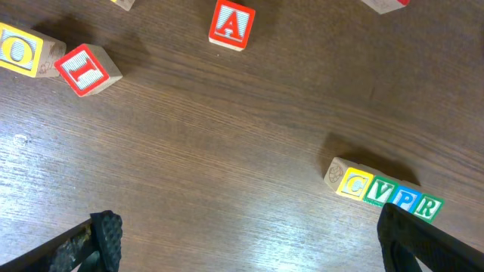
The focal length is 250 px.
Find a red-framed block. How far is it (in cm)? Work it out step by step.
Pixel: (86, 67)
Opposite edges: (69, 83), (108, 56)
Size in pixels = √((108 − 69)² + (83 − 56)²) = 47 px
Actual size ≈ 3.7 cm
Depth = focal length × actual size ÷ size in pixels = 250 × 3.7 ÷ 47 = 19.7 cm
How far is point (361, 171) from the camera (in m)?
0.236
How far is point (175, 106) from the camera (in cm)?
23.1
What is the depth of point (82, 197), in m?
0.244
